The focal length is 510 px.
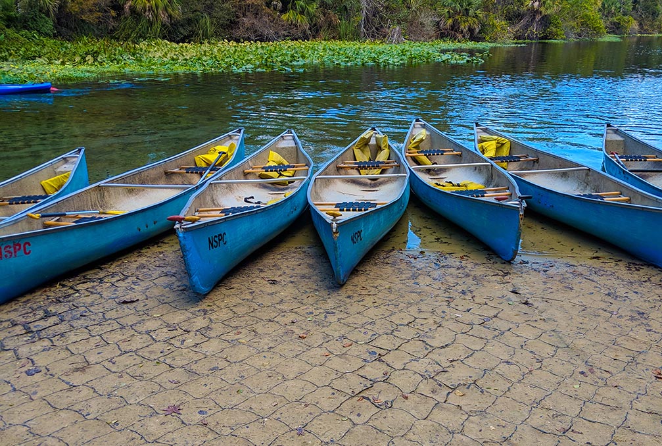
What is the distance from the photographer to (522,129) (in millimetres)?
13773

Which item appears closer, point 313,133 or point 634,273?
point 634,273

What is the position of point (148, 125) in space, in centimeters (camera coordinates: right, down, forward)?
(-489, -260, 1373)

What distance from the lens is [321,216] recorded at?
18.4 feet

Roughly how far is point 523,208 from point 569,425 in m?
2.71

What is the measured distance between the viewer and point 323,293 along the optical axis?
5.43 meters

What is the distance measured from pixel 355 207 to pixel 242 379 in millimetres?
2832

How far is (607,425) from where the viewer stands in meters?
3.50

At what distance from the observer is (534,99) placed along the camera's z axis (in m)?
18.3

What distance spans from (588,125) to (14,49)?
23984 mm

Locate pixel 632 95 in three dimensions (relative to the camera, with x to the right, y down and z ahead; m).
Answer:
(11.17, -4.74, 19.03)

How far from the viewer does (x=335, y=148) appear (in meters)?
11.7

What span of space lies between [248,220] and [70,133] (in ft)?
30.4

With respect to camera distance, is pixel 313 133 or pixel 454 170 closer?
pixel 454 170

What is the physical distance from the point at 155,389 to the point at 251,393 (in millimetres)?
755

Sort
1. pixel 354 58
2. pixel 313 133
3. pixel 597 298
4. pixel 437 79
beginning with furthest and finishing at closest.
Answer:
pixel 354 58 → pixel 437 79 → pixel 313 133 → pixel 597 298

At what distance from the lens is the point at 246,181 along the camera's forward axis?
734 centimetres

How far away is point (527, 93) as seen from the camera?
64.6 ft

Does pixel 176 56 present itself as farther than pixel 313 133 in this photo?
Yes

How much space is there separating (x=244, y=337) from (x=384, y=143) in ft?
18.5

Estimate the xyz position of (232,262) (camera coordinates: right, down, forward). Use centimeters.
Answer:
(-108, 44, 564)

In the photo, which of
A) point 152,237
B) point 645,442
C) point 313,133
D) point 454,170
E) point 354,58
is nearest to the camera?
point 645,442

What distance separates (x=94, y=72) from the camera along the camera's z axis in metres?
22.4
